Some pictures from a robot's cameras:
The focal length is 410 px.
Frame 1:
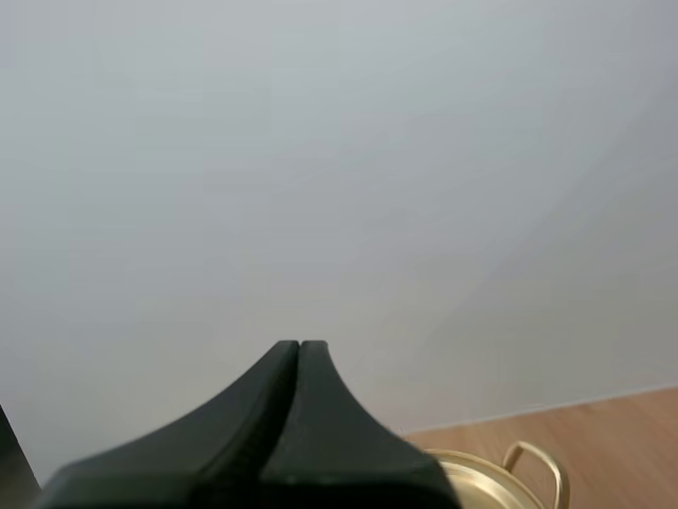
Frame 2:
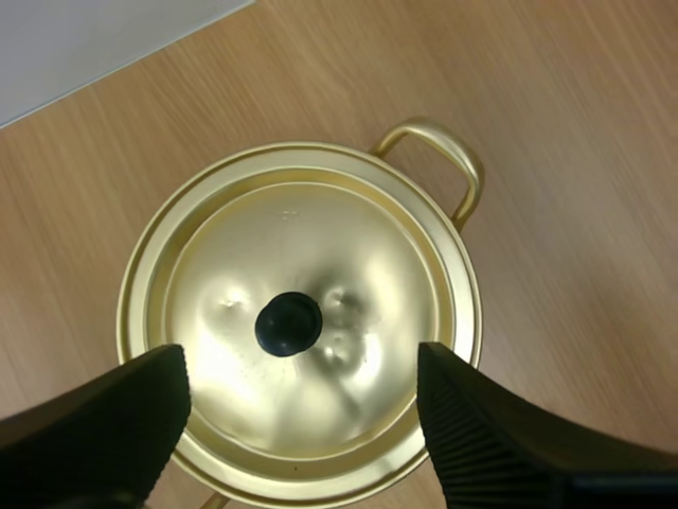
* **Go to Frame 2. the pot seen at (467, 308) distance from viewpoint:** 19 cm
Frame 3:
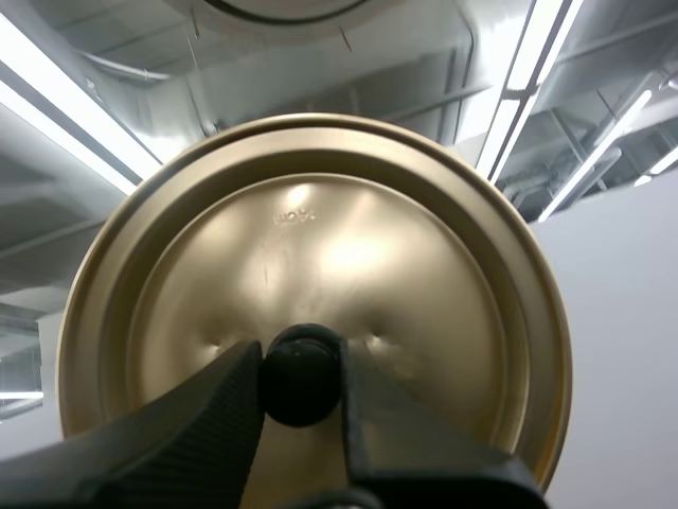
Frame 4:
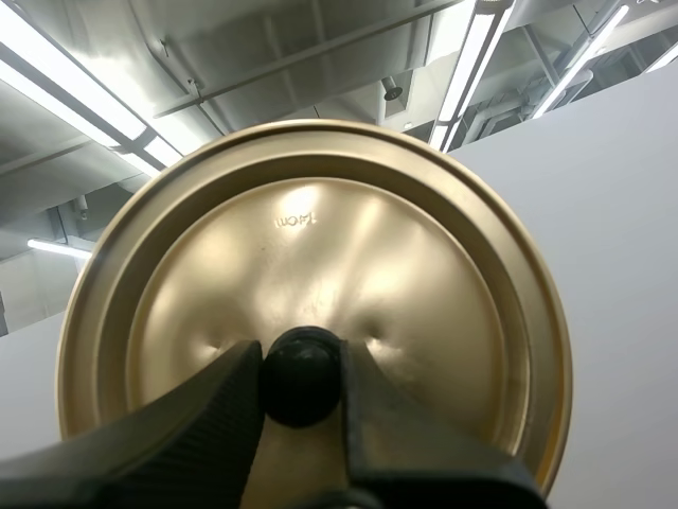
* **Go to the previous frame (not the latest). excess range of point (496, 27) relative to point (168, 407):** 179 cm
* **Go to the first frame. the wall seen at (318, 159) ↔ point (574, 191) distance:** 25 cm
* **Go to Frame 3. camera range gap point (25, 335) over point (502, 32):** 217 cm
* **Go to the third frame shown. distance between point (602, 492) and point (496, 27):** 200 cm
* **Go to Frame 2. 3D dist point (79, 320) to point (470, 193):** 25 cm
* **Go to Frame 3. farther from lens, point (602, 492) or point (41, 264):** Point (41, 264)
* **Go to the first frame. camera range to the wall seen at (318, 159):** 40 cm
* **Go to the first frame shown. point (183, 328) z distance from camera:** 44 cm
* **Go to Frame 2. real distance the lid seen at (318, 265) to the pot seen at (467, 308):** 7 cm
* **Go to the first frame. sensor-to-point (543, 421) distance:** 44 cm
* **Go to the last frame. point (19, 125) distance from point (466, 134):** 399 cm
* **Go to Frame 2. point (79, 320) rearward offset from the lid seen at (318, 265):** 7 cm
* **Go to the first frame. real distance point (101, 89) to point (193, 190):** 12 cm
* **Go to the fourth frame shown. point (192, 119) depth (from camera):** 237 cm
